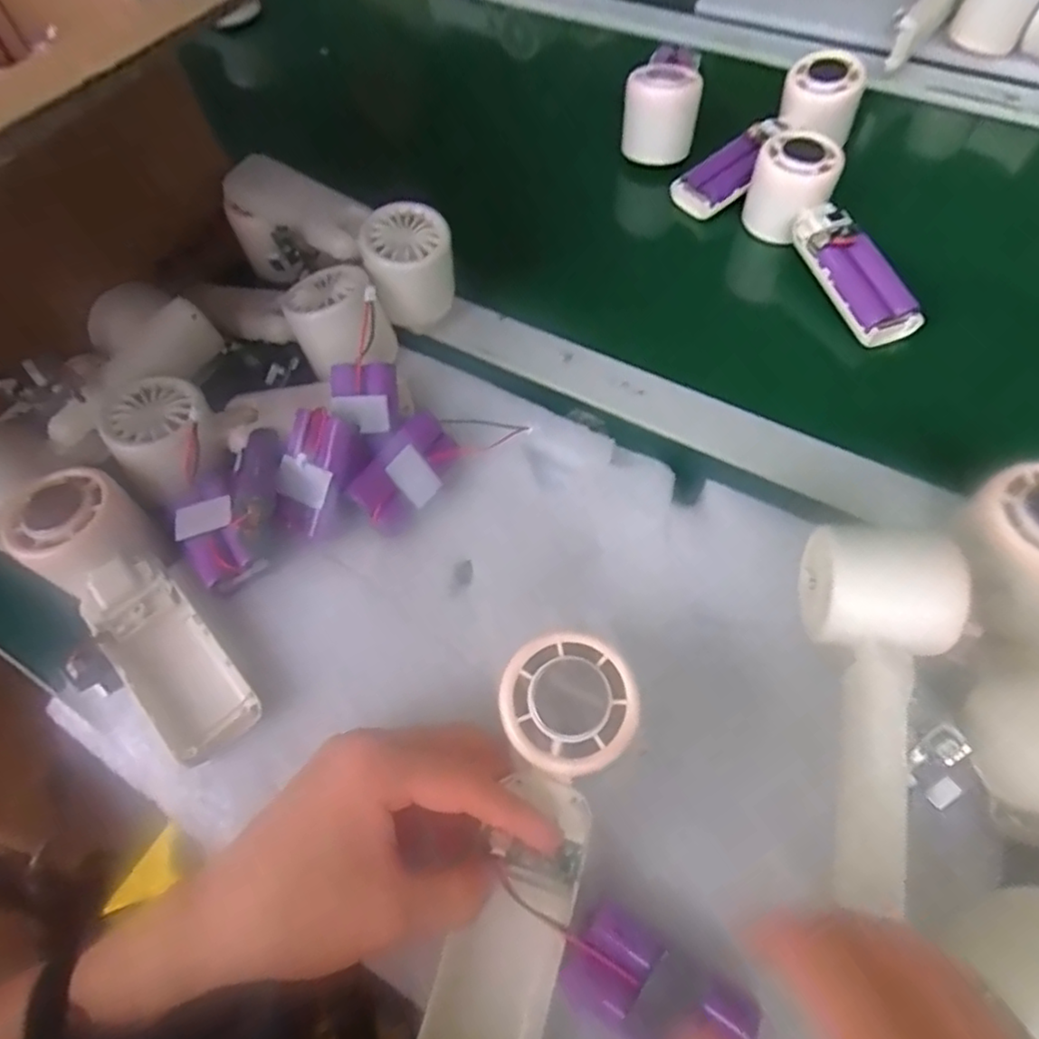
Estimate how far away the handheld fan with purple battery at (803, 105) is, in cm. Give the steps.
Edge pixels: (696, 220), (861, 62)
Real size ~ 17.5 cm
Size in the image = sqrt((861 - 696)**2 + (220 - 62)**2) = 228 px
Focal length ~ 660 px
Depth = focal length * real size / size in the image = 660 * 17.5 / 228 = 50.7 cm
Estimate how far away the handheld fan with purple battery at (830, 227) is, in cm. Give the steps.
Edge pixels: (774, 133), (880, 347)
Real size ~ 16.1 cm
Size in the image = sqrt((880 - 774)**2 + (347 - 133)**2) = 239 px
Depth = focal length * real size / size in the image = 660 * 16.1 / 239 = 44.5 cm
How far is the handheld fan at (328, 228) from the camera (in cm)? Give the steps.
Edge pixels: (223, 194), (455, 282)
Real size ~ 16.4 cm
Size in the image = sqrt((455 - 223)**2 + (282 - 194)**2) = 248 px
Depth = focal length * real size / size in the image = 660 * 16.4 / 248 = 43.6 cm
